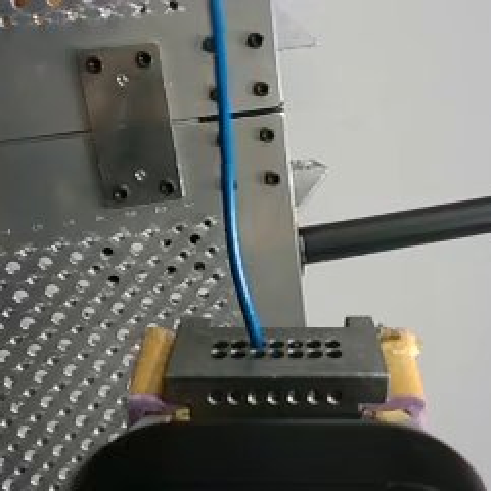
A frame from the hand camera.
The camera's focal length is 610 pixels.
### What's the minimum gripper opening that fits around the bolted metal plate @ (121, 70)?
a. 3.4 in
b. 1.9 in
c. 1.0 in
b

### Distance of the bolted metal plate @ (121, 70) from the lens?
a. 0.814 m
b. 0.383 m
b

